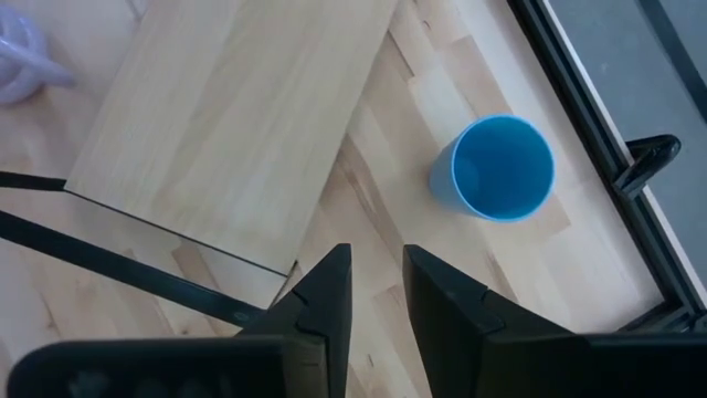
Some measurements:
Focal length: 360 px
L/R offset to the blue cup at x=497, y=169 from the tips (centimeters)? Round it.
12 centimeters to the right
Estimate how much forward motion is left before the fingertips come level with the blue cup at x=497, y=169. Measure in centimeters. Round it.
around 22 centimeters
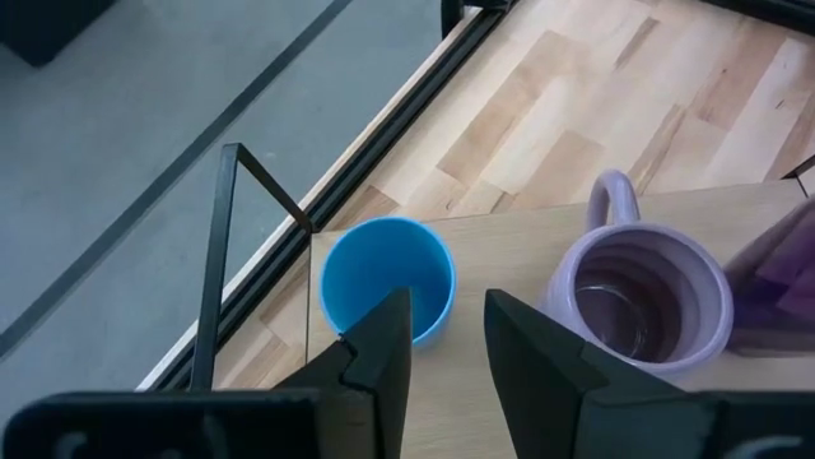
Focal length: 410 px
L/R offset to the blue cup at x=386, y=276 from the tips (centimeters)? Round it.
3 centimeters to the left
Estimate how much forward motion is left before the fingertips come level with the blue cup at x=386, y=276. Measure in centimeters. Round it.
around 18 centimeters
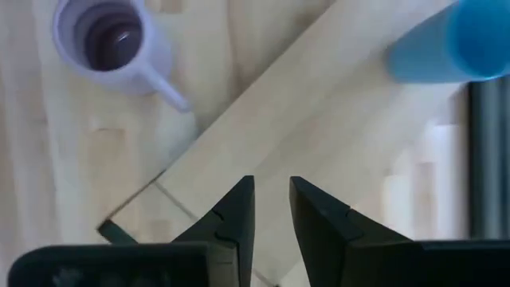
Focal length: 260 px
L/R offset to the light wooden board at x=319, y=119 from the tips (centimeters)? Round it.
7 centimeters to the right
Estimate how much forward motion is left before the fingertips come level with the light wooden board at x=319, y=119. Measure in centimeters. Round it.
around 21 centimeters
